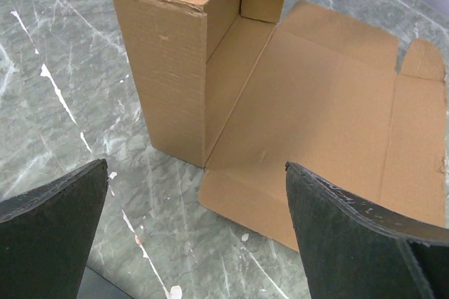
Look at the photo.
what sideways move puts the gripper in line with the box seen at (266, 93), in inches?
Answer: 3.0 to the right
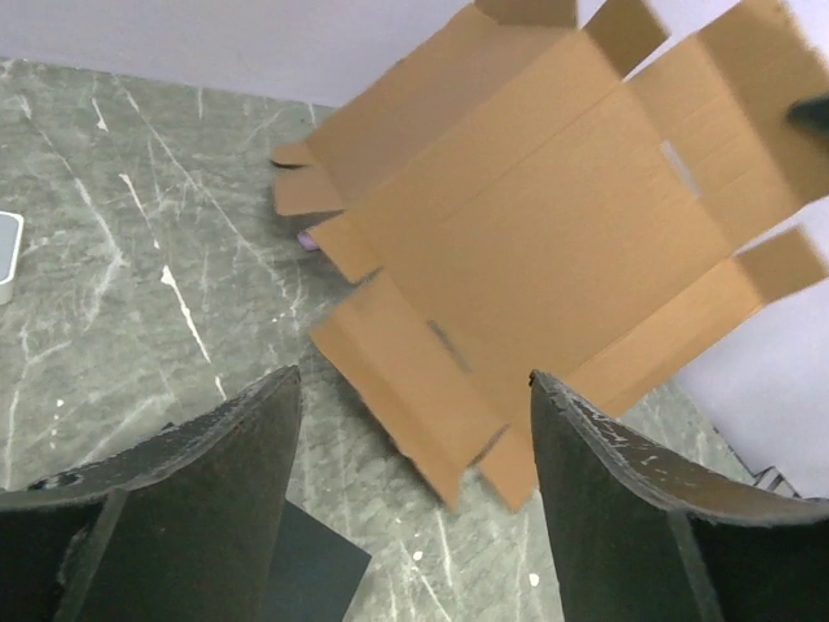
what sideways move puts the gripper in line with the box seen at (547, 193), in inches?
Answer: 3.5 to the right
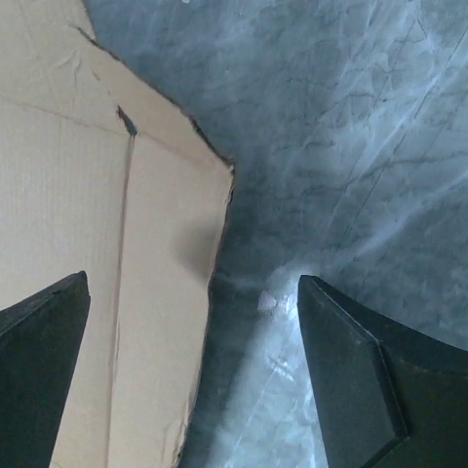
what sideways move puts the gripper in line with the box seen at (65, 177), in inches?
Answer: 2.3 to the left
